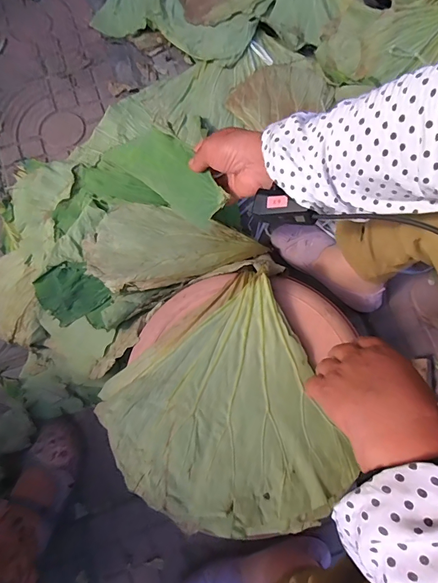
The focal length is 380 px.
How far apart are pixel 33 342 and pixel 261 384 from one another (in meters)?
0.447

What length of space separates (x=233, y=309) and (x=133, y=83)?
2.252 ft

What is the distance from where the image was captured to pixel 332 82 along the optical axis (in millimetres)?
871

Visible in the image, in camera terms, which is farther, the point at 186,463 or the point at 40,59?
the point at 40,59

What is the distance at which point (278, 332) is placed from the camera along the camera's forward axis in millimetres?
530

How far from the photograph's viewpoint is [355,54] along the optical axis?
86.8 cm

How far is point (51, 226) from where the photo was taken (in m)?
0.748

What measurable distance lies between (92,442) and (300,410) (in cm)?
42.0

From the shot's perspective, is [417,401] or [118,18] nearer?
[417,401]

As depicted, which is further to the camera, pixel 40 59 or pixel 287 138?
pixel 40 59

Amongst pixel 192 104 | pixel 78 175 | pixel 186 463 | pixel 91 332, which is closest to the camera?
pixel 186 463

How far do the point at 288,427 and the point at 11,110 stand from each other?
93.5cm

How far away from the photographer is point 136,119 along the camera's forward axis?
35.56 inches

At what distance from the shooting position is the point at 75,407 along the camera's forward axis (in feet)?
2.342

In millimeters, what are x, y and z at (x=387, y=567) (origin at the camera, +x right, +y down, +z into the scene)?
(101, 166, 208)

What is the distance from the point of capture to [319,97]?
0.870 m

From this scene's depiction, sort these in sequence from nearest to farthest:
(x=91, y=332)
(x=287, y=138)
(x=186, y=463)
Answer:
(x=287, y=138)
(x=186, y=463)
(x=91, y=332)

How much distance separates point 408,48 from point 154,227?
26.53 inches

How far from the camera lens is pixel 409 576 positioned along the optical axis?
19.7 cm

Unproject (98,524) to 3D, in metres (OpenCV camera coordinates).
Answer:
(-0.214, 0.418, 0.658)

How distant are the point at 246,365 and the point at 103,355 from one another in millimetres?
274

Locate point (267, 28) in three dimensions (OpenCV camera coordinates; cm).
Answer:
(11.4, -60.5, 91.5)

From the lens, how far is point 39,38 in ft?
3.234
